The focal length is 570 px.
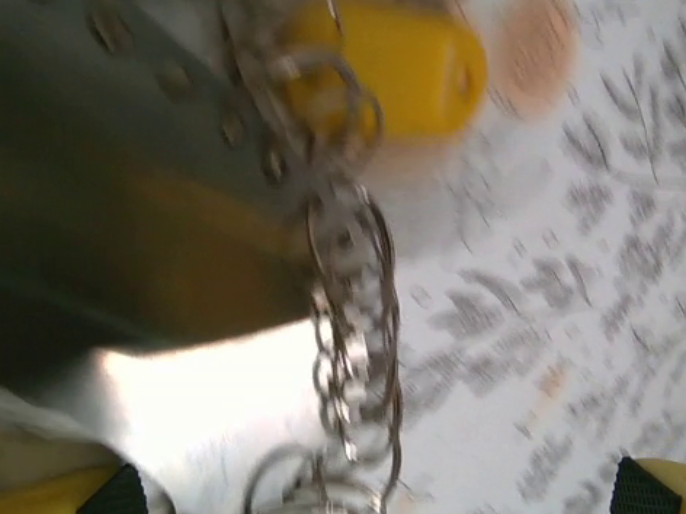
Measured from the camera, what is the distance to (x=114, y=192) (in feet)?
0.271

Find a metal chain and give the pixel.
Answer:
(355, 324)

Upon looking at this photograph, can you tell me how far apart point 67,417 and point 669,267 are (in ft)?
0.654

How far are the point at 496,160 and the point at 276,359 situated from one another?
0.067 metres

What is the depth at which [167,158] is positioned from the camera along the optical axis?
86mm

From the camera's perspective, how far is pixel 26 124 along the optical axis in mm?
74

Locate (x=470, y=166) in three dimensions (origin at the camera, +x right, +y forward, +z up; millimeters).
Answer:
(28, 125, 20)

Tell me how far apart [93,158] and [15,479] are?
0.049 m

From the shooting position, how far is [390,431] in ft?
0.431

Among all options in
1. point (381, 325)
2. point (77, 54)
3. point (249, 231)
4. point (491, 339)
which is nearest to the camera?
point (77, 54)

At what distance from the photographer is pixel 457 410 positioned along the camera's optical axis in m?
0.145

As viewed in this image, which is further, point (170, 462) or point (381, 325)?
point (381, 325)

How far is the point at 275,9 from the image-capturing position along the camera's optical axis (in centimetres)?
9.0

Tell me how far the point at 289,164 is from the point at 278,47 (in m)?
0.019

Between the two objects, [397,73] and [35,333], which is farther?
[397,73]

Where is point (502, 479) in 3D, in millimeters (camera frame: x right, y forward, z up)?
(49, 168, -68)

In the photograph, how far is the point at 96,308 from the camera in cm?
8.5

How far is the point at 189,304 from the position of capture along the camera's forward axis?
93 mm
